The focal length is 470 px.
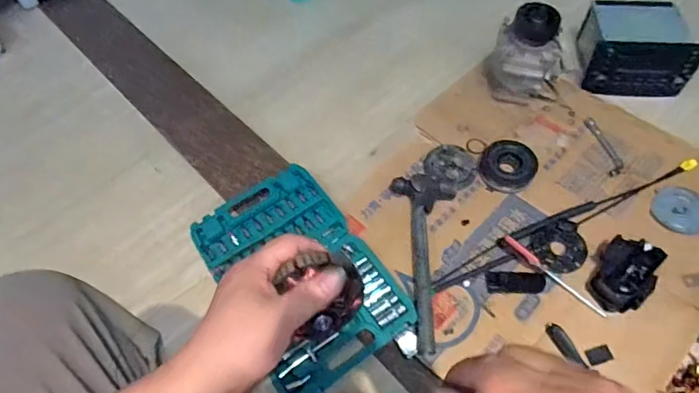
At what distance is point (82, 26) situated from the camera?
1392 millimetres

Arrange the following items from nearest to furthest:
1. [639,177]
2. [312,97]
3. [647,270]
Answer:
1. [647,270]
2. [639,177]
3. [312,97]

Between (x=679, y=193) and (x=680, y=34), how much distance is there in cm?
40.0

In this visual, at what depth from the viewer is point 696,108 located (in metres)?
1.065

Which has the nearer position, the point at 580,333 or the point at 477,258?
the point at 580,333

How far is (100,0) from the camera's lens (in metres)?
1.453

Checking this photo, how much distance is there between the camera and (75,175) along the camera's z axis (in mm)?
1009

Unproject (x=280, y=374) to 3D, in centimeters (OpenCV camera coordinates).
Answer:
(-10.7, 27.7, 73.4)

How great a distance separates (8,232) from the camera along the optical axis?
2.961 ft

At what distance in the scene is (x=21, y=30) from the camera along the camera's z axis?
1.378 m

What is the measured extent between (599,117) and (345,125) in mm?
554

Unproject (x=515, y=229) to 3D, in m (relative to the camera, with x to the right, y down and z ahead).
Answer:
(0.308, 0.062, 0.874)

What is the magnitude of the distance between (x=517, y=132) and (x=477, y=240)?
0.271 metres

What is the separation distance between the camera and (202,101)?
1.161 m

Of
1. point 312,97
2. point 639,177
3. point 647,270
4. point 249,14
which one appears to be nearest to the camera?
point 647,270

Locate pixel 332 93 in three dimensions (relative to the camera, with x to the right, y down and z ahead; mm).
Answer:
(-40, -254, 1159)

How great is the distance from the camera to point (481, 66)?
115.2cm

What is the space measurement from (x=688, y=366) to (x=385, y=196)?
56.2 centimetres

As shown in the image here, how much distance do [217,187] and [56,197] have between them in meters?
0.330

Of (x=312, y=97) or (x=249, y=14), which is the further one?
(x=249, y=14)

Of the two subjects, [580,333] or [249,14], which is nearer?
[580,333]

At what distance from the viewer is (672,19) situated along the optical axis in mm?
1042

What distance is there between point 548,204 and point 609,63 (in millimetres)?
352
